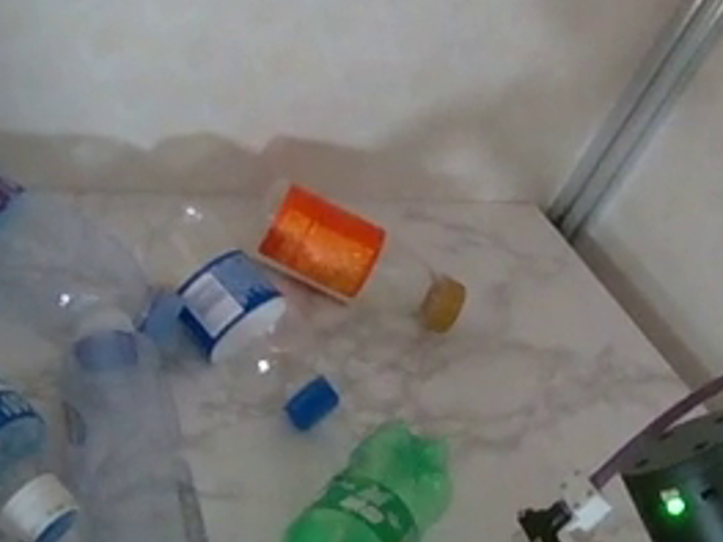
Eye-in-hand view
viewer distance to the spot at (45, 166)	28.7 in
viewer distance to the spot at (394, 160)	34.9 in
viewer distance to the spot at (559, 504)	20.2 in
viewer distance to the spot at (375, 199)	35.8 in
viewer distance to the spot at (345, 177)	34.3 in
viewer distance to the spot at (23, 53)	25.8 in
